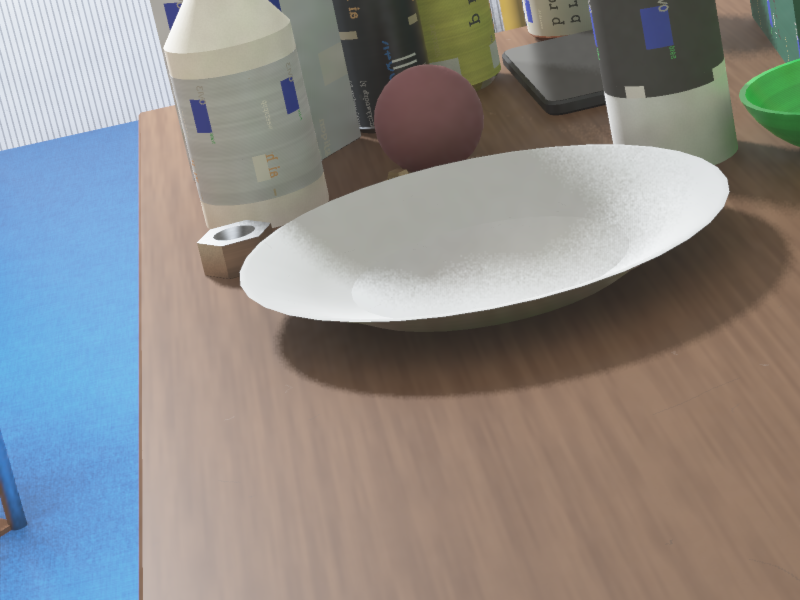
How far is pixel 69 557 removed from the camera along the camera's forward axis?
2.345 m

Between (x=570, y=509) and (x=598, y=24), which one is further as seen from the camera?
(x=598, y=24)

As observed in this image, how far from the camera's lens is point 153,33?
13.427 ft

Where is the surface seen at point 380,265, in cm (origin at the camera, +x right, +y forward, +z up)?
(-0.9, 102.6, 1.6)

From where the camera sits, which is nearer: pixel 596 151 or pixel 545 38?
pixel 596 151

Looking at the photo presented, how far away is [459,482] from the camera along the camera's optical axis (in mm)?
792

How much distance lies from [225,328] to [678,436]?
0.903ft

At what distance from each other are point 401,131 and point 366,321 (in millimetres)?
250

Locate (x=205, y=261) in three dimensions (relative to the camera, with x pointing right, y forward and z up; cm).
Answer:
(-9.3, 107.3, 1.8)

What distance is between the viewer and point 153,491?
0.840 meters

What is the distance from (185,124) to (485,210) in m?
0.170

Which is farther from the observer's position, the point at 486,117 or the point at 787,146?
the point at 486,117

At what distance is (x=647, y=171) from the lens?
1034 millimetres

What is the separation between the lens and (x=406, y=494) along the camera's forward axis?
0.791 m

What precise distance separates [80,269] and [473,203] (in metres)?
2.307

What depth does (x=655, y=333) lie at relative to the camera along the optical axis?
889 millimetres

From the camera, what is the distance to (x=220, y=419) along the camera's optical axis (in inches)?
35.27
